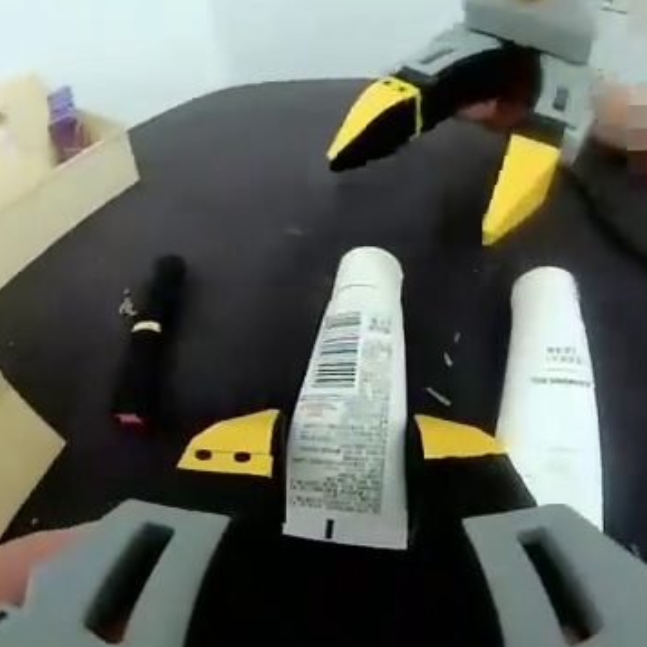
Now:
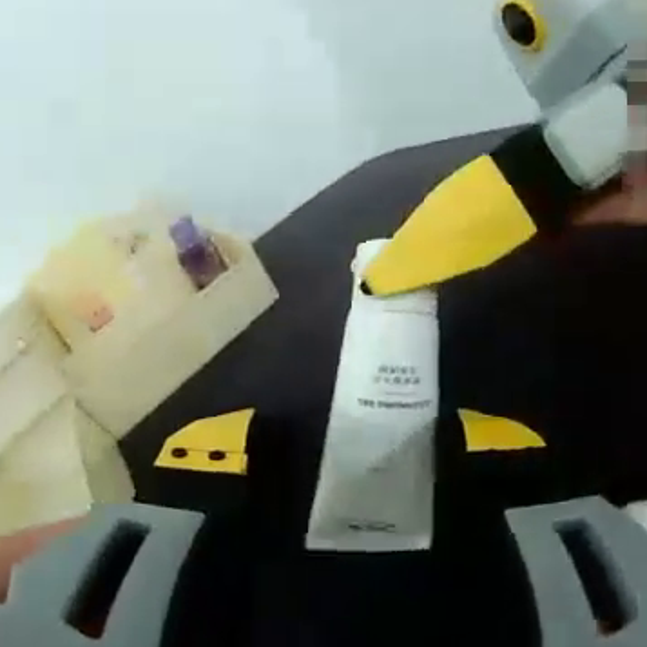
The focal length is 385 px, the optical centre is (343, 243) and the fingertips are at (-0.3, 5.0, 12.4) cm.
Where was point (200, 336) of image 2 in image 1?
[61, 207]
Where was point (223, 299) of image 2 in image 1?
[87, 173]
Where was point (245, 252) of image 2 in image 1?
[111, 133]
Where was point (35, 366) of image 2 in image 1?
out of view
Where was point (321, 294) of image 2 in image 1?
[188, 180]
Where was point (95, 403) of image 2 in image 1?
out of view
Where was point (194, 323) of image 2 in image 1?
[58, 191]
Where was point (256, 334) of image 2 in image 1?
[117, 212]
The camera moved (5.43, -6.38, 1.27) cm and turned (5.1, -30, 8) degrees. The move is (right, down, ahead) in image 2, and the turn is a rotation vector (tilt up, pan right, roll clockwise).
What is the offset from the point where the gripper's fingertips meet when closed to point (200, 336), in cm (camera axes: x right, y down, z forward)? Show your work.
In image 1: (61, 207)
Lens distortion: too large to triangulate
Estimated depth ≈ 31.9 cm
Right of the camera ≈ -12.8 cm
Down from the camera ≈ 8.3 cm
From the fingertips = (right, down, depth) - fingertips = (-12.8, 8.3, 31.9) - (-0.3, 5.0, 12.4) = (-12.5, 3.3, 19.5) cm
If I closed now, would that point be between the fingertips? no
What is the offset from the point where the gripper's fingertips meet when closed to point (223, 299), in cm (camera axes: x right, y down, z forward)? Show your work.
In image 1: (87, 173)
Lens distortion: too large to triangulate
Estimated depth ≈ 33.4 cm
Right of the camera ≈ -10.9 cm
Down from the camera ≈ 5.1 cm
From the fingertips = (right, down, depth) - fingertips = (-10.9, 5.1, 33.4) - (-0.3, 5.0, 12.4) = (-10.6, 0.1, 21.0) cm
If I closed now, would that point be between the fingertips? no
